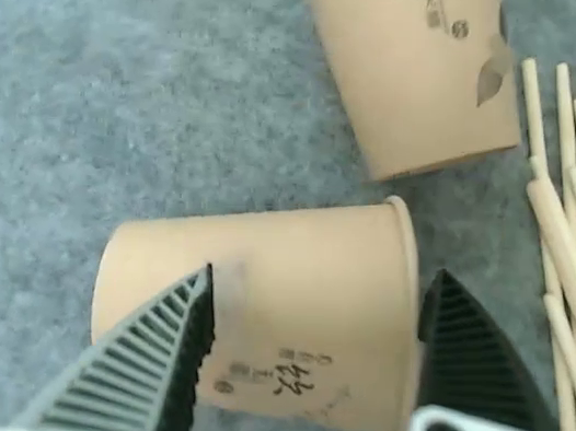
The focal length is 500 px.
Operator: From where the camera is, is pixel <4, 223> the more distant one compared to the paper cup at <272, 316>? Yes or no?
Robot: yes
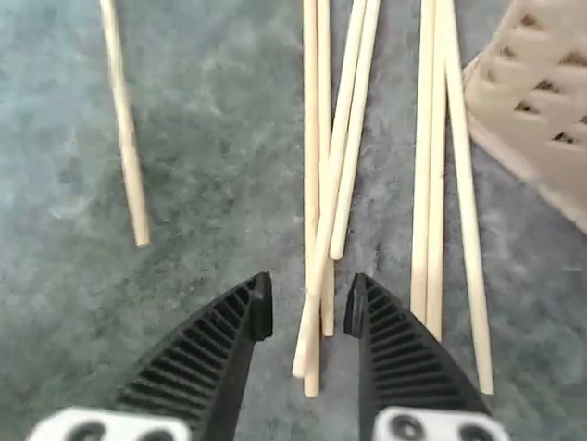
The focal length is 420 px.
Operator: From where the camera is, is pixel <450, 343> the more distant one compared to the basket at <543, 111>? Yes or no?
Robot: yes
